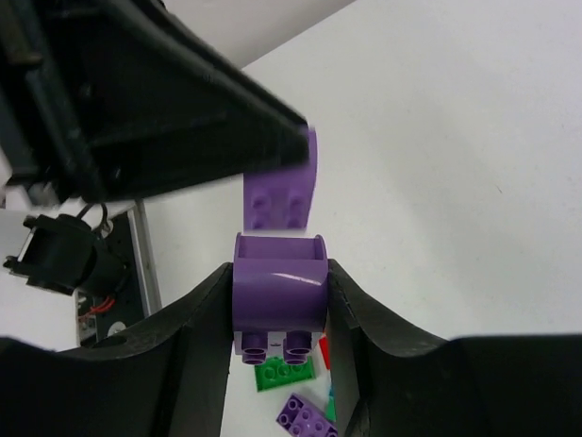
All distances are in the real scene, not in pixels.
distance between point 460,80 and point 356,23: 204 millimetres
distance between point 273,123 and point 300,378: 308 millimetres
distance between point 107,191 and point 483,75: 471 millimetres
point 356,23 range from camera: 575 millimetres
